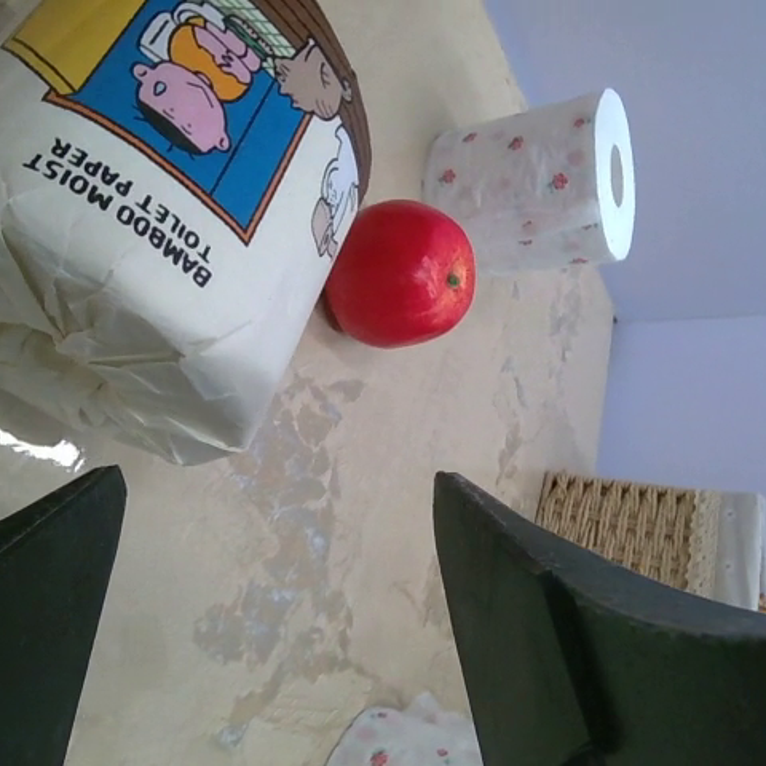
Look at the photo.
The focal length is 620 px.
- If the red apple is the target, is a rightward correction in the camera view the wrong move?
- No
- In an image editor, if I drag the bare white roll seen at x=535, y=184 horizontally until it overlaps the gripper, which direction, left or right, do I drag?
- Left
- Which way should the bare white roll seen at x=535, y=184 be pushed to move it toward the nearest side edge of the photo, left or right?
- Right
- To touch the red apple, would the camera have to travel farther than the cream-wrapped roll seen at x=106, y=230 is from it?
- Yes
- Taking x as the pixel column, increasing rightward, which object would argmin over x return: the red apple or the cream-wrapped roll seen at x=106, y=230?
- The cream-wrapped roll
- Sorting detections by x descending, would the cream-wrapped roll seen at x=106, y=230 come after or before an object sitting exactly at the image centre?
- After
